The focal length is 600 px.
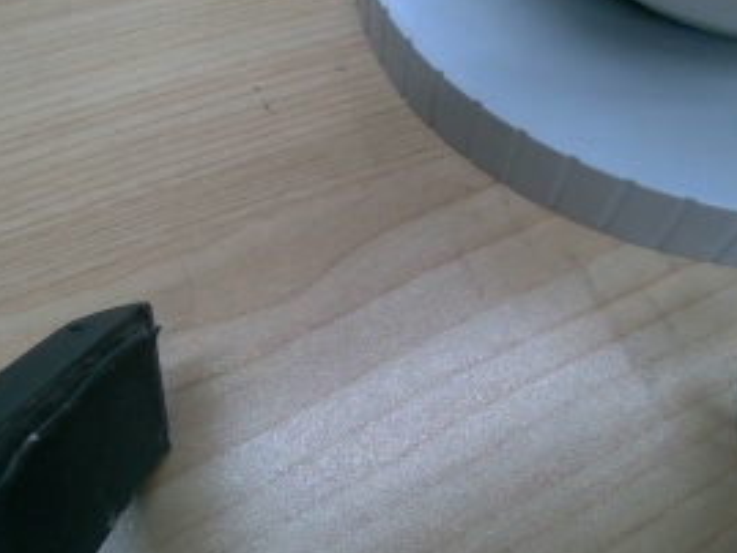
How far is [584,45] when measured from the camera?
150 millimetres

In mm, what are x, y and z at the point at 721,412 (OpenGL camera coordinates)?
(74, -29, -121)

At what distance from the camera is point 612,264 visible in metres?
0.138

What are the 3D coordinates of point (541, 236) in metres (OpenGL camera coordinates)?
(0.042, 0.010, -0.142)

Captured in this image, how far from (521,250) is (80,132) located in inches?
4.68

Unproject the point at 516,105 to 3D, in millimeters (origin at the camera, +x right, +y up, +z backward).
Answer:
(35, 40, -139)

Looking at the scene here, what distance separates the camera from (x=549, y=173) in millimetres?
137

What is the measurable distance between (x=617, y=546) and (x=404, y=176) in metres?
0.095

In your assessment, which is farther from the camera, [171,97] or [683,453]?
[171,97]

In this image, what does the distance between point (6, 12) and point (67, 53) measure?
0.028 meters

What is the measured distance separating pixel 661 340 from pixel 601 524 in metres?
0.043

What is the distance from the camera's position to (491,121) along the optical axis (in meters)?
0.138

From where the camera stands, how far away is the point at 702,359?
127mm

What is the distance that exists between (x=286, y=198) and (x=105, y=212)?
4.4cm

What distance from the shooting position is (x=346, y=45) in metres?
0.175

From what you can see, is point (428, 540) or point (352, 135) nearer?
point (428, 540)

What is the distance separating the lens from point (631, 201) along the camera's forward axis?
13.1 cm

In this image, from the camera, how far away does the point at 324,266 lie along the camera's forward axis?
14.0 centimetres

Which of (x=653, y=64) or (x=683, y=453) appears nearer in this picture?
(x=683, y=453)

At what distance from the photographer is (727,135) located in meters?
0.136

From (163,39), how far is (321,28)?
0.046 meters
